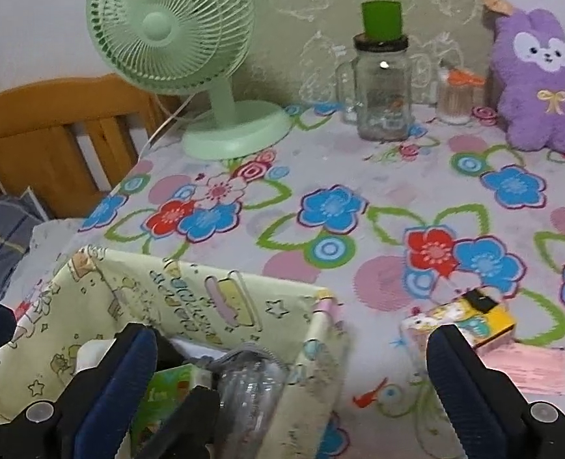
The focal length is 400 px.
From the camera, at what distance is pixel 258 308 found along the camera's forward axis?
9.42 inches

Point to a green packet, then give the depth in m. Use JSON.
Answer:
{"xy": [163, 396], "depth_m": 0.211}

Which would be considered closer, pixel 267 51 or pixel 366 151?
pixel 366 151

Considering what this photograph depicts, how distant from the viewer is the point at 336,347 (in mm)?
224

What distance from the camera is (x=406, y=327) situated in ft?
0.898

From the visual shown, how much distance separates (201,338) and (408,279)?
0.592 ft

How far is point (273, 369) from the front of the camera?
23.9 cm

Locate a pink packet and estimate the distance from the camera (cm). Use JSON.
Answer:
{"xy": [536, 365], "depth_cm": 23.7}

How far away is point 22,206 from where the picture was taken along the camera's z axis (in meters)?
0.875

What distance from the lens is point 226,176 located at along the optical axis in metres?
0.516

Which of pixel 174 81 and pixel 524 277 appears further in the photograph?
pixel 174 81

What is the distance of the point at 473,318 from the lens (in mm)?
257

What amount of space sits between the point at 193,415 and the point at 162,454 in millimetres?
17

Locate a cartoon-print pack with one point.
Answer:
(464, 324)

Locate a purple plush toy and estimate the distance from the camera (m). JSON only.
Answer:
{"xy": [542, 82], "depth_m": 0.421}

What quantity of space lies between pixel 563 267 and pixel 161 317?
354 mm

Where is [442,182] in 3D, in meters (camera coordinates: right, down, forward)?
(0.184, -0.054, 0.436)

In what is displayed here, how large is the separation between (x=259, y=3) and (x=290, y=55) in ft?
0.337

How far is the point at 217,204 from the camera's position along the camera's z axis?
0.472 m

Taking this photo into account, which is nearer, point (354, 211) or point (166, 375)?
point (166, 375)

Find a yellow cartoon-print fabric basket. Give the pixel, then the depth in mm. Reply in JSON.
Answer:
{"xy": [198, 290], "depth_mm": 252}

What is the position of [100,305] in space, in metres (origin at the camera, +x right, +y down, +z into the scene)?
(-0.143, 0.060, 0.289)
